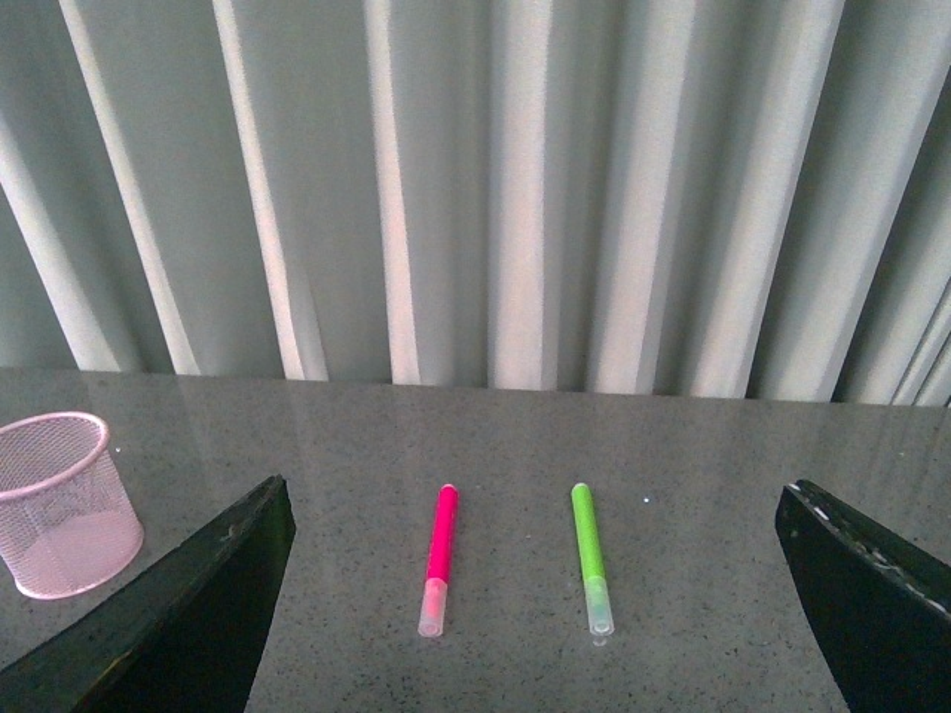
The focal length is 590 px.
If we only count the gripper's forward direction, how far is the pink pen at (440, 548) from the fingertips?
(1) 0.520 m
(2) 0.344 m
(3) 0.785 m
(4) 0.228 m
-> 4
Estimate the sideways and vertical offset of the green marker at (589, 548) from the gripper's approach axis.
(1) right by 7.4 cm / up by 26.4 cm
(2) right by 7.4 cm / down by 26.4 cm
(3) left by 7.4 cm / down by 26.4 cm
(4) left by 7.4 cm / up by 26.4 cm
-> 2
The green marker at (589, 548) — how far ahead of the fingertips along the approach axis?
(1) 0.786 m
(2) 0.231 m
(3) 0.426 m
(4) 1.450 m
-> 2
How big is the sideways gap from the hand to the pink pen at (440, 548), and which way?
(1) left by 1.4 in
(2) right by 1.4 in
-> 1
